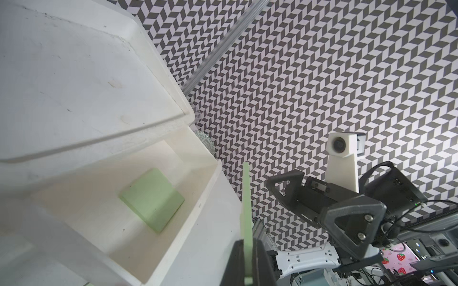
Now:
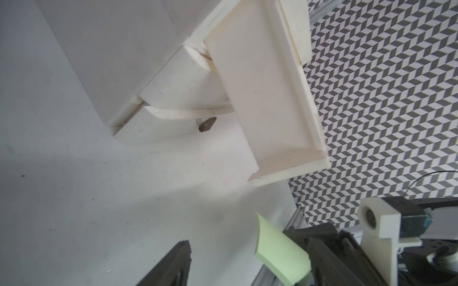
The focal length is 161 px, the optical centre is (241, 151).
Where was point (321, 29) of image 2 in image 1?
[238, 50]
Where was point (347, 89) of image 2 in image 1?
[272, 103]
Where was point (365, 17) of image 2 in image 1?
[272, 35]
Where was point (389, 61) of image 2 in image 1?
[300, 73]
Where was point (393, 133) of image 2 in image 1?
[317, 137]
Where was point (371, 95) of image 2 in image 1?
[292, 106]
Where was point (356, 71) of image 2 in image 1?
[275, 86]
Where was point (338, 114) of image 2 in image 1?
[269, 127]
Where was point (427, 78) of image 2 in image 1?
[332, 85]
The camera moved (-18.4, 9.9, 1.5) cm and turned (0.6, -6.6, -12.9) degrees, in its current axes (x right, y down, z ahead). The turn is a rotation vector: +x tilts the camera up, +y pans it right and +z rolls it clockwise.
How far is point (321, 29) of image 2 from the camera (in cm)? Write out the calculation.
Same point in image 1: (238, 50)
Lens distortion: small, but non-square pixels can throw off triangulation
Depth: about 70.5 cm
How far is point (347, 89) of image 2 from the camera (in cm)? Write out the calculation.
Same point in image 1: (272, 103)
Lens distortion: small
With the camera's turn undone = (272, 103) rotated by (-0.6, 6.6, 12.9) degrees = (302, 114)
Parallax in x = 302 - 347 = -45 px
Pixels from centre = 302 - 241 = 61 px
Depth = (focal length * move right - pixels from centre * move ahead) / parallax = (161 * (-18.4) - 61 * 1.5) / (-45) = (-2962.4 - 91.5) / (-45) = -3053.9 / (-45) = 67.9 cm
